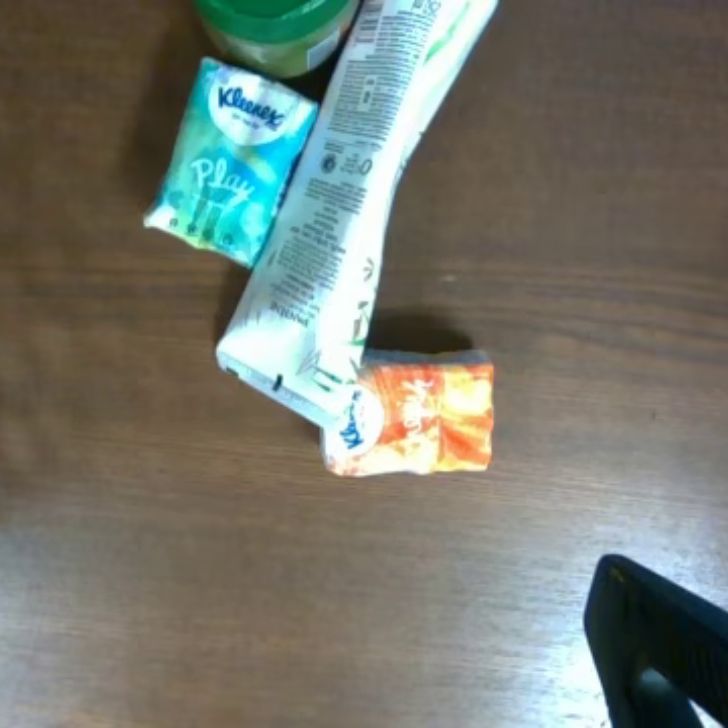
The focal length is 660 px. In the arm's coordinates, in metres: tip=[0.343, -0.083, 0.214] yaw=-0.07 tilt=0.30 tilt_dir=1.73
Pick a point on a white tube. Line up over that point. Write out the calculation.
White tube: pixel (292, 344)
Going straight down, the gripper lands at: (297, 374)
Error right in the picture ≈ -0.003 m
Error up in the picture ≈ 0.013 m
Picture right, in the arm's axes = (cos(yaw), sin(yaw)) = (cos(-0.07), sin(-0.07)) = (0.998, -0.070)
Picture up, in the arm's axes = (-sin(yaw), cos(yaw)) = (0.070, 0.998)
Move = error right * picture right + error up * picture up = -0.003 * (0.998, -0.070) + 0.013 * (0.070, 0.998) = (-0.002, 0.013) m
Target = tip + move = (0.343, -0.083) + (-0.002, 0.013) = (0.341, -0.070) m
Length of the move = sqrt((-0.002)^2 + 0.013^2) = 0.013 m
Lined up before the move (within 0.02 m)? 0.013 < 0.02, so yes
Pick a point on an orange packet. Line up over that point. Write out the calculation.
Orange packet: pixel (413, 427)
Going straight down, the gripper lands at: (297, 374)
Error right in the picture ≈ 0.052 m
Error up in the picture ≈ -0.024 m
Picture right, in the arm's axes = (cos(yaw), sin(yaw)) = (cos(-0.07), sin(-0.07)) = (0.998, -0.070)
Picture up, in the arm's axes = (-sin(yaw), cos(yaw)) = (0.070, 0.998)
Move = error right * picture right + error up * picture up = 0.052 * (0.998, -0.070) + (-0.024) * (0.070, 0.998) = (0.050, -0.028) m
Target = tip + move = (0.343, -0.083) + (0.050, -0.028) = (0.393, -0.111) m
Length of the move = sqrt(0.050^2 + (-0.028)^2) = 0.057 m
Lined up before the move (within 0.02 m)? 0.057 >= 0.02, so no
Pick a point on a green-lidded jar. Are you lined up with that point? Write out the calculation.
Green-lidded jar: pixel (278, 33)
Going straight down, the gripper lands at: (297, 374)
Error right in the picture ≈ -0.008 m
Error up in the picture ≈ 0.125 m
Picture right, in the arm's axes = (cos(yaw), sin(yaw)) = (cos(-0.07), sin(-0.07)) = (0.998, -0.070)
Picture up, in the arm's axes = (-sin(yaw), cos(yaw)) = (0.070, 0.998)
Move = error right * picture right + error up * picture up = -0.008 * (0.998, -0.070) + 0.125 * (0.070, 0.998) = (0.001, 0.125) m
Target = tip + move = (0.343, -0.083) + (0.001, 0.125) = (0.344, 0.042) m
Length of the move = sqrt(0.001^2 + 0.125^2) = 0.125 m
Lined up (within 0.02 m)? 0.125 >= 0.02, so no
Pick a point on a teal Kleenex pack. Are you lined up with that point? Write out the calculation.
Teal Kleenex pack: pixel (247, 122)
Going straight down, the gripper lands at: (297, 374)
Error right in the picture ≈ -0.022 m
Error up in the picture ≈ 0.104 m
Picture right, in the arm's axes = (cos(yaw), sin(yaw)) = (cos(-0.07), sin(-0.07)) = (0.998, -0.070)
Picture up, in the arm's axes = (-sin(yaw), cos(yaw)) = (0.070, 0.998)
Move = error right * picture right + error up * picture up = -0.022 * (0.998, -0.070) + 0.104 * (0.070, 0.998) = (-0.015, 0.105) m
Target = tip + move = (0.343, -0.083) + (-0.015, 0.105) = (0.328, 0.022) m
Length of the move = sqrt((-0.015)^2 + 0.105^2) = 0.106 m
Lined up (within 0.02 m)? 0.106 >= 0.02, so no
